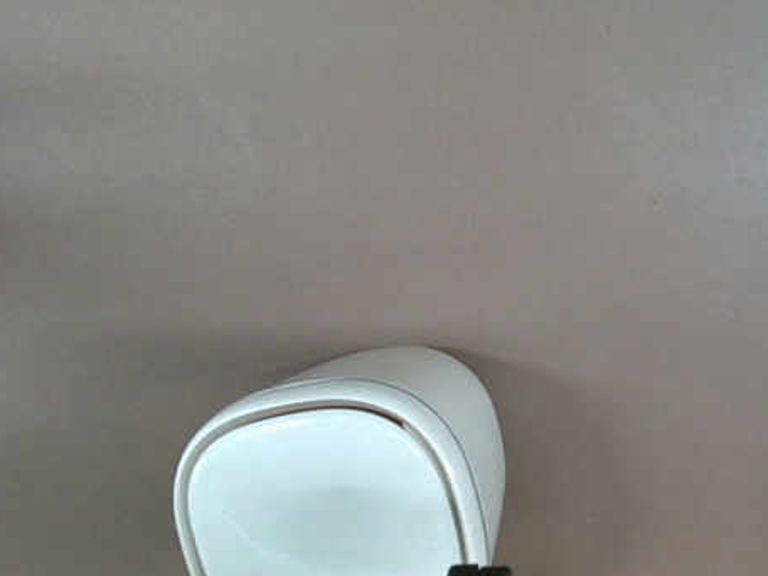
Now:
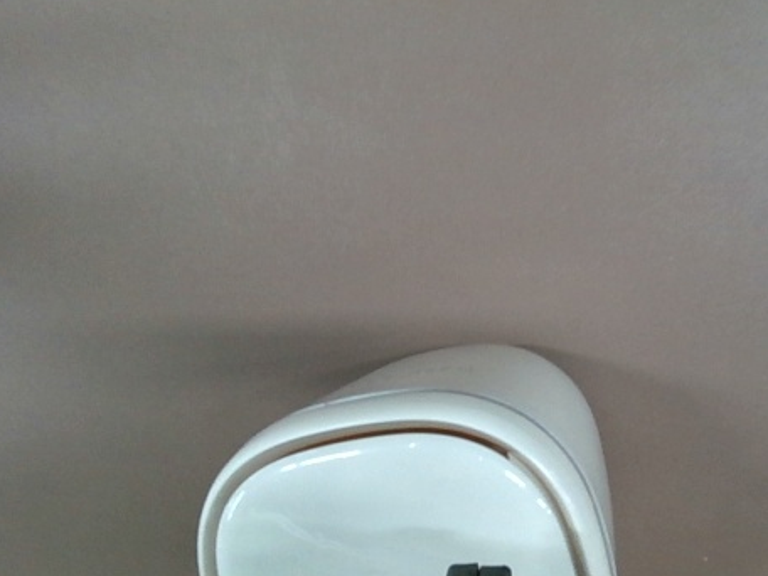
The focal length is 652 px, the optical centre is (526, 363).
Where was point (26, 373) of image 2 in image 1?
[17, 370]
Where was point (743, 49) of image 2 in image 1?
[605, 117]
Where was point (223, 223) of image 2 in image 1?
[190, 246]
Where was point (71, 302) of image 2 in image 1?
[59, 310]
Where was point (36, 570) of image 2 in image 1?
[22, 540]
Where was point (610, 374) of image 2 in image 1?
[507, 371]
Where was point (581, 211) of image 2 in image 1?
[482, 240]
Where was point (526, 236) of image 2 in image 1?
[438, 260]
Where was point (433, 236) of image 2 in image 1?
[364, 259]
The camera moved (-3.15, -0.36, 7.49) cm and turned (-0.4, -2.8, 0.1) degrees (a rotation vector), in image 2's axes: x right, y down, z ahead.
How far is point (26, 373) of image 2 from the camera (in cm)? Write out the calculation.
Match in image 1: (17, 370)
Lens distortion: small
With the camera's turn undone = (17, 370) rotated by (0.4, 2.8, -0.1) degrees = (66, 366)
Disparity in x = 66 - 26 = 40 px
Pixels from centre = 66 - 526 = -460 px
Depth = (focal length * move right - pixels from centre * move ahead) / disparity = (652 * (-3.15) - (-460) * 7.49) / 40 = (-2053.8 - (-3445.4)) / 40 = 1391.6 / 40 = 34.8 cm
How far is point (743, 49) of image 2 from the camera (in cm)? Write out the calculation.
Match in image 1: (605, 117)
Lens distortion: small
With the camera's turn undone = (605, 117) rotated by (0.4, 2.8, -0.1) degrees = (637, 110)
Disparity in x = 637 - 743 = -106 px
Pixels from centre = 637 - 526 = 111 px
Depth = (focal length * move right - pixels from centre * move ahead) / disparity = (652 * (-3.15) - 111 * 7.49) / (-106) = (-2053.8 - 831.39) / (-106) = -2885.19 / (-106) = 27.2 cm
